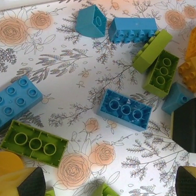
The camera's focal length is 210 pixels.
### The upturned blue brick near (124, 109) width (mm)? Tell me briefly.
The real width of the upturned blue brick near (124, 109) is roughly 34 mm.

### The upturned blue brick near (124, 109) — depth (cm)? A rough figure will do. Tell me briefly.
The depth of the upturned blue brick near (124, 109) is 26 cm.

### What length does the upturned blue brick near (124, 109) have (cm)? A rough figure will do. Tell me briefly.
The estimated length of the upturned blue brick near (124, 109) is 6 cm.

